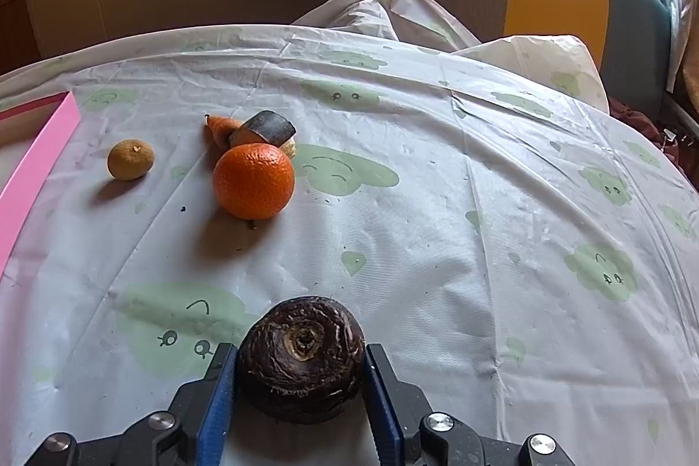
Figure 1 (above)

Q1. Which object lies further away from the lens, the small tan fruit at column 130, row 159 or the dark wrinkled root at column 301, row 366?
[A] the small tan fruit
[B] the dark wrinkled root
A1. [A] the small tan fruit

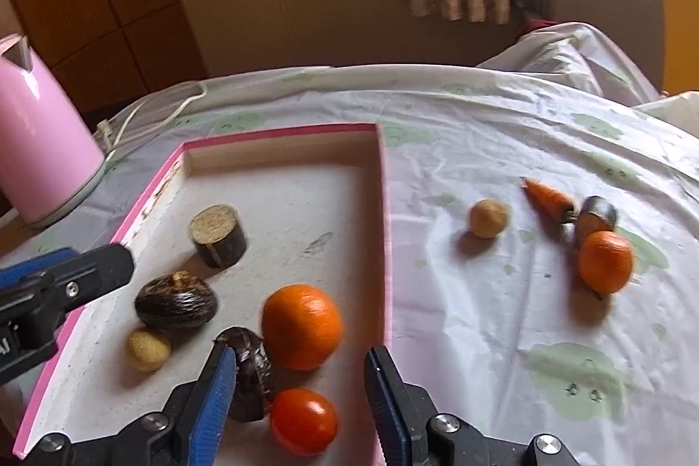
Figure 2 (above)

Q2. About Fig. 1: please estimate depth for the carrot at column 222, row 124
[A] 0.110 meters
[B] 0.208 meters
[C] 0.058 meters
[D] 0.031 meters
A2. [B] 0.208 meters

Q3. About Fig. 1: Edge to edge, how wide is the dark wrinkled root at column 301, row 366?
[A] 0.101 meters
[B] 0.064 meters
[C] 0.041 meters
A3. [C] 0.041 meters

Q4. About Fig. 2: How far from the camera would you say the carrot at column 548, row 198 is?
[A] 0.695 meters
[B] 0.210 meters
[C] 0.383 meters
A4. [B] 0.210 meters

